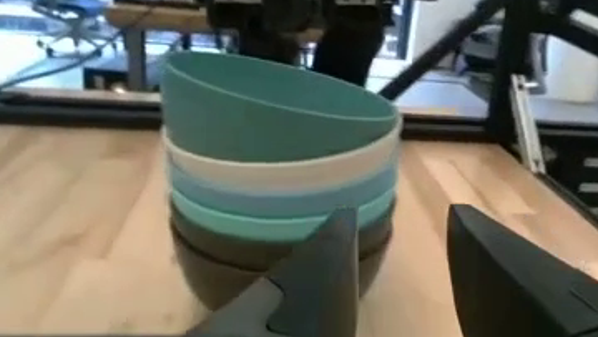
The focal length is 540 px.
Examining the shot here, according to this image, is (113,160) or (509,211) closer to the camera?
(509,211)

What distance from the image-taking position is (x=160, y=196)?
22.23 inches

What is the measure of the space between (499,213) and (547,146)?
1.020 ft

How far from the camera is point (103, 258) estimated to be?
0.451 m

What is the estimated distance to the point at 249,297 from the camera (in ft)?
0.226

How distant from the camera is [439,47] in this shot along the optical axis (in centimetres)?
75.1

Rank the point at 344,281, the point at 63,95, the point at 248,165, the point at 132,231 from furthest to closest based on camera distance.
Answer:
the point at 63,95
the point at 132,231
the point at 248,165
the point at 344,281

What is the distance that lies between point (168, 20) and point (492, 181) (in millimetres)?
1715

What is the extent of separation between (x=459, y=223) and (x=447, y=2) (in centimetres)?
473.4

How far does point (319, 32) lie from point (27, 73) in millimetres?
4399

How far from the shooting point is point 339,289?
76mm

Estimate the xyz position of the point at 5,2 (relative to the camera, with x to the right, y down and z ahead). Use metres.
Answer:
(-2.576, -1.475, 4.912)

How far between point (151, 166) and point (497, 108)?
506mm

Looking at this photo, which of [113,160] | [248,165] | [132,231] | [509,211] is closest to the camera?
[248,165]

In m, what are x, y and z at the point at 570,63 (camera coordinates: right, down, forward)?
(2.686, -1.030, 5.022)

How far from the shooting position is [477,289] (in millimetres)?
86

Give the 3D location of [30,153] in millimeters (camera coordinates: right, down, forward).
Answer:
(-309, -19, 654)

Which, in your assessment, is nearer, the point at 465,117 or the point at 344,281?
the point at 344,281

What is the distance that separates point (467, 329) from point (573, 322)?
0.116 ft

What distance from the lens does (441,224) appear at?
1.785 feet

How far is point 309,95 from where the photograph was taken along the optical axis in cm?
39.9

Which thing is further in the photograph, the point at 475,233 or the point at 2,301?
the point at 2,301

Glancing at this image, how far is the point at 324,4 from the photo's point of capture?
52.9cm
